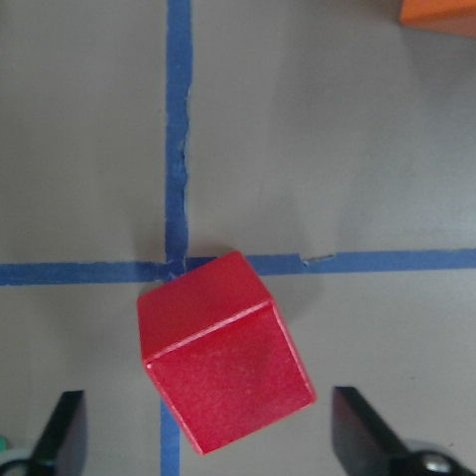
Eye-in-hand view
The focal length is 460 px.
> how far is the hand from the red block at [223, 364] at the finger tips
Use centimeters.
The gap from the gripper tips to the red block at [223, 364] is around 1.6 cm.
